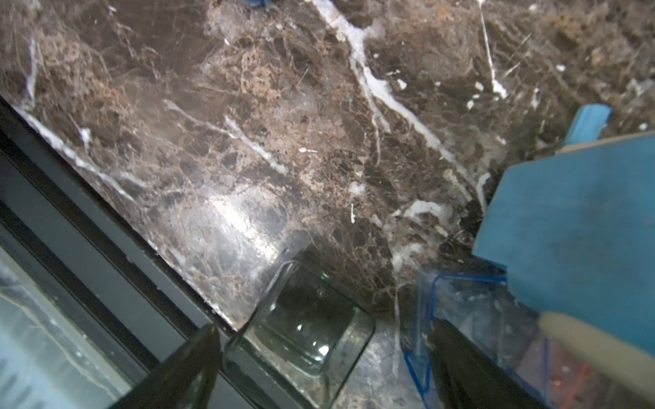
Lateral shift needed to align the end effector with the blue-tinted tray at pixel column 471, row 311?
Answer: It's 7.8 cm right.
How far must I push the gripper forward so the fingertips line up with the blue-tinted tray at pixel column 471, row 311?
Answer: 2.6 cm along the approach axis.
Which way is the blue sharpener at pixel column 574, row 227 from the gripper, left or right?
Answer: It's right for the blue sharpener at pixel column 574, row 227.
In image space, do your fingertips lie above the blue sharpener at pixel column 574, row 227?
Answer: No.
